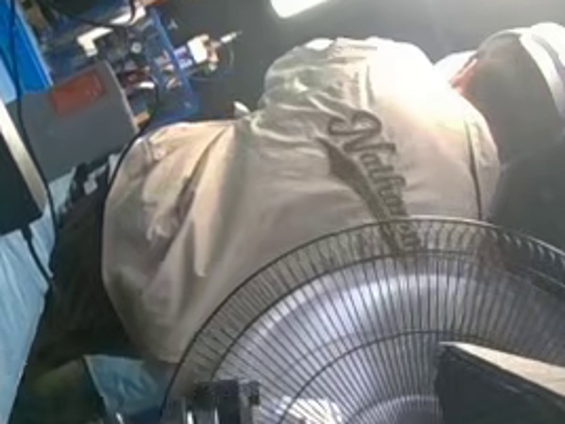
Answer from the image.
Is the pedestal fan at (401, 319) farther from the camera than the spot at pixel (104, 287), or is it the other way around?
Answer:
Farther: the spot at pixel (104, 287)
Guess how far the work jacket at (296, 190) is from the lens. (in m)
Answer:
The camera is 1.056 metres from the work jacket at (296, 190).
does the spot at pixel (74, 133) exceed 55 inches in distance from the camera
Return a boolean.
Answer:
False
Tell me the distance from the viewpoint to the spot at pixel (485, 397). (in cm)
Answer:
It's about 10.0 centimetres away.
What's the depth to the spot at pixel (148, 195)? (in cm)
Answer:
I'd estimate 105.5 centimetres.
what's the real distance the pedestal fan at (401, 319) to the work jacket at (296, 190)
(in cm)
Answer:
Around 27.0 centimetres.
